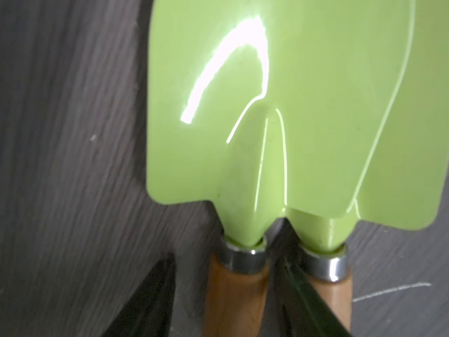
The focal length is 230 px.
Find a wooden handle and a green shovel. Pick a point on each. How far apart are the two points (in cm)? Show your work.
Wooden handle: at (236, 294), depth ≈ 7.8 cm
Green shovel: at (312, 44), depth ≈ 6.4 cm
Gap across the image ≈ 7.5 cm
Depth gap = 7.8 - 6.4 = 1.4 cm
Straight-line distance = sqrt(gap across the image^2 + depth gap^2) = sqrt(7.5^2 + 1.4^2) = 7.6 cm
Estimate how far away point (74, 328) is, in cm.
9.8
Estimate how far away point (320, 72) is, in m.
0.066
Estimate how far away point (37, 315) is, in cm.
9.3
